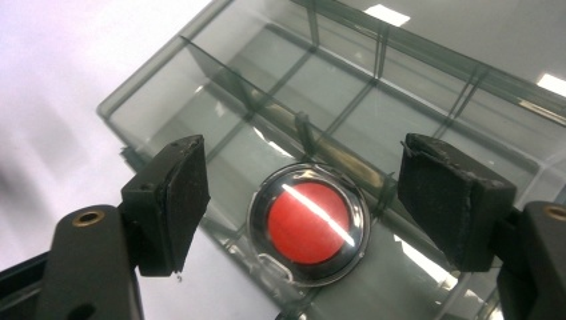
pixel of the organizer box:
(x=429, y=100)
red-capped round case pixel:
(x=307, y=222)
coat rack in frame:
NO.
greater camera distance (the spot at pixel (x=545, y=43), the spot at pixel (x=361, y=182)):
The spot at pixel (x=545, y=43).
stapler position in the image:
Not visible.
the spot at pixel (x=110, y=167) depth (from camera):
19.6 centimetres.
